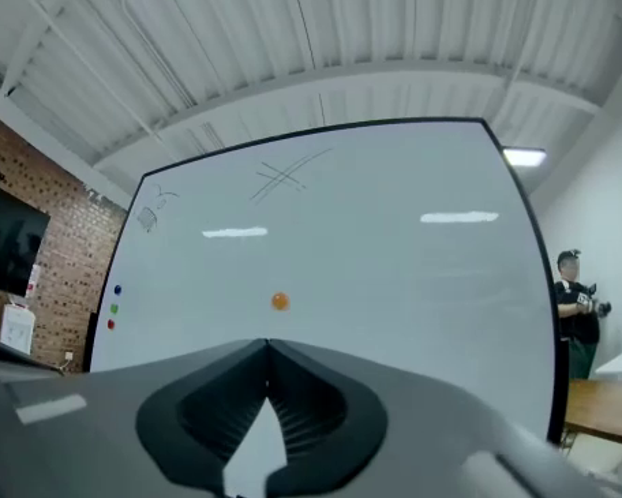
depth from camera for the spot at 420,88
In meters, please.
About 1.562 meters
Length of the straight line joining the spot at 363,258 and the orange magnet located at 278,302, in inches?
About 7.2 inches
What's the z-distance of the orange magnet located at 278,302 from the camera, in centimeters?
About 39.2 centimeters
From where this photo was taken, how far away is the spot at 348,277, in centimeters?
About 38.9 centimeters
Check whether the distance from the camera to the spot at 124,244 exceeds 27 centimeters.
Yes
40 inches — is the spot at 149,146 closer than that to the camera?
No
